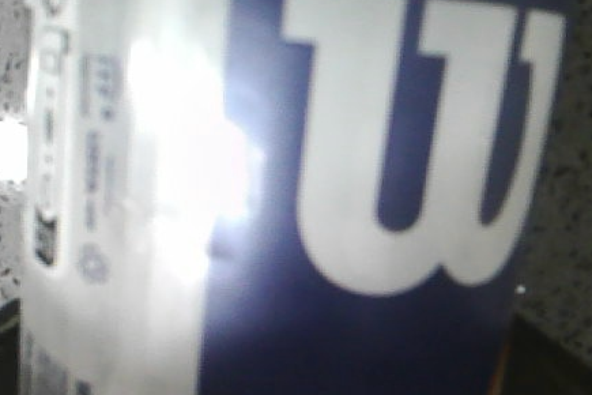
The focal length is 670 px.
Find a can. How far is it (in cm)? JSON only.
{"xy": [297, 52], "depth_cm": 6.3}
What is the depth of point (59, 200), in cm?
7.6
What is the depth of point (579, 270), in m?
0.139
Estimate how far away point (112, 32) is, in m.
0.068
